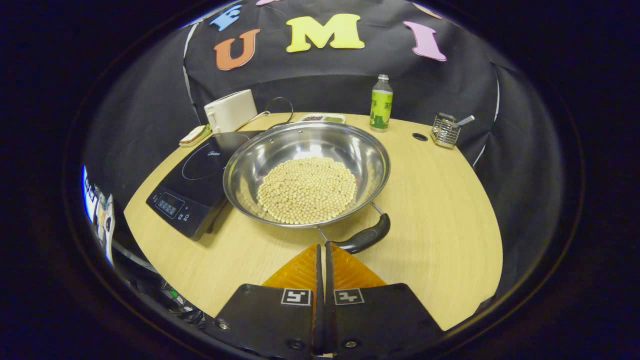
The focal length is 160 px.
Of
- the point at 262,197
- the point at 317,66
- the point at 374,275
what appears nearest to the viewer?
the point at 374,275

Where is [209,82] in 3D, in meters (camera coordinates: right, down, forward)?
(-0.623, -0.643, 0.549)

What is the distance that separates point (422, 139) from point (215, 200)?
1.899 ft

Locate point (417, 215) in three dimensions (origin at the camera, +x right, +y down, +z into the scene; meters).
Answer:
(0.161, 0.061, 0.233)

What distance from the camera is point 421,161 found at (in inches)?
13.58

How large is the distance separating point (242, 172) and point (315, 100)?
23.90 inches

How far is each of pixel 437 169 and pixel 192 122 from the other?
4.012 ft

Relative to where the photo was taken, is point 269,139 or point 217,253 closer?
point 217,253

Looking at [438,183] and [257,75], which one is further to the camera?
[257,75]

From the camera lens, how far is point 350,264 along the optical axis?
4.10 inches

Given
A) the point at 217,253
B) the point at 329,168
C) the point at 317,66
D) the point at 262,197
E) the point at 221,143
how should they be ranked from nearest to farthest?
1. the point at 217,253
2. the point at 262,197
3. the point at 329,168
4. the point at 221,143
5. the point at 317,66

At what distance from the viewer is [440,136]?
0.378 metres

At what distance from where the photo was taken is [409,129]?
0.488 m

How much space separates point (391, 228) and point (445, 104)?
0.762 meters

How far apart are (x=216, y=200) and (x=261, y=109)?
72.6cm

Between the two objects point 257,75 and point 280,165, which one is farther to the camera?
point 257,75

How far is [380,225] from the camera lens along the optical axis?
154mm

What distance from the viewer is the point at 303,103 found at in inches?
27.62

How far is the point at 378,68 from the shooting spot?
0.495 metres

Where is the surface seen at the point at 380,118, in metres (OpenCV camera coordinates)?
(0.176, -0.222, 0.425)

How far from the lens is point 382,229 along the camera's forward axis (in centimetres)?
15.0

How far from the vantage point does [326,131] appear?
0.344 metres

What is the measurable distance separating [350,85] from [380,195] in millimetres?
619
